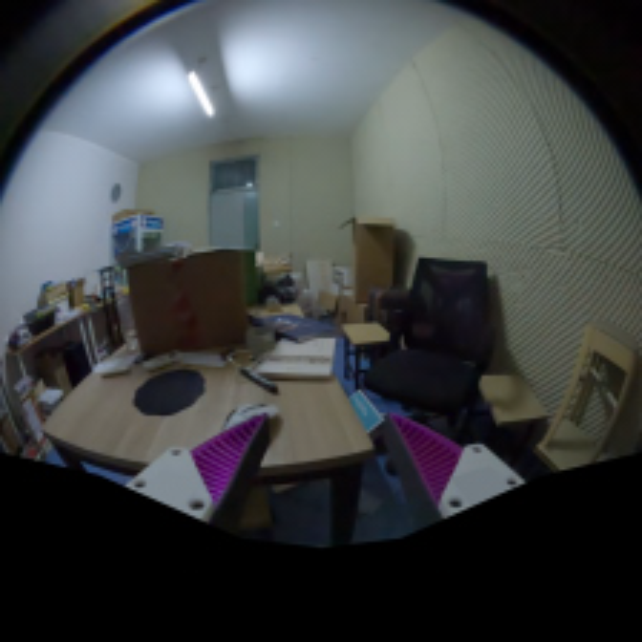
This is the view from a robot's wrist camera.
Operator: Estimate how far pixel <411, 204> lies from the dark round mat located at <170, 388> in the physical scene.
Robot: 2.30 m
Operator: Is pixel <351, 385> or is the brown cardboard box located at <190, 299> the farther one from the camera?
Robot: pixel <351, 385>
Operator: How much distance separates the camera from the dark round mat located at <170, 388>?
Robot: 0.52 m
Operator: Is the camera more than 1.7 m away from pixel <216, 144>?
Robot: yes
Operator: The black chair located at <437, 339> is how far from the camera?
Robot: 1.30 m
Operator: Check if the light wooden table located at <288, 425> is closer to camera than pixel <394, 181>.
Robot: yes
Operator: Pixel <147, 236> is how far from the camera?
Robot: 3.05 m
